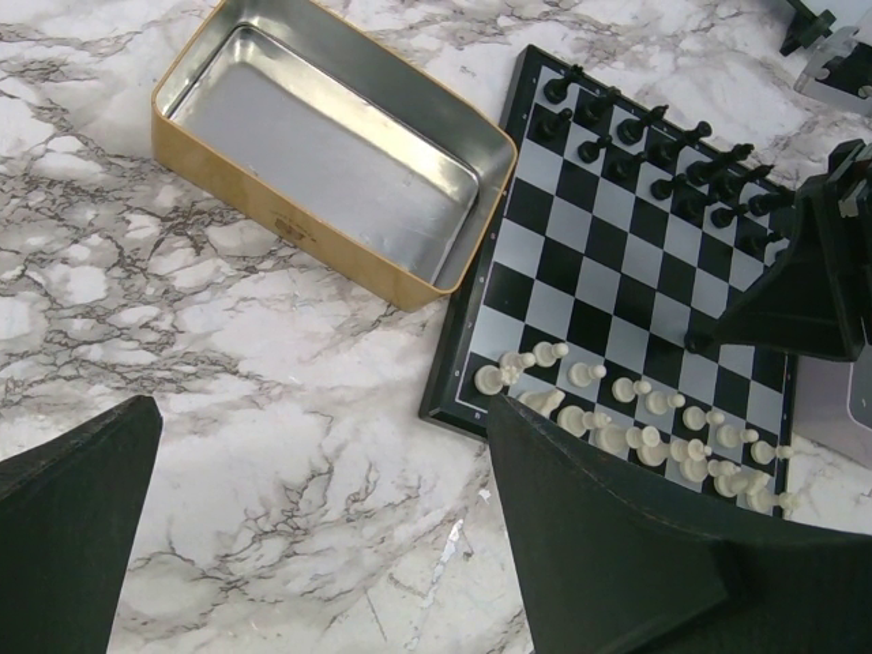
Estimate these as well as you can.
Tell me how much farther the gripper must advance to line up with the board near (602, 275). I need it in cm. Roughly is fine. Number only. 21
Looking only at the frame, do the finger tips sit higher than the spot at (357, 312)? no
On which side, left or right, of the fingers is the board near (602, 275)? right
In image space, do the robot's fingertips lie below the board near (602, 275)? yes
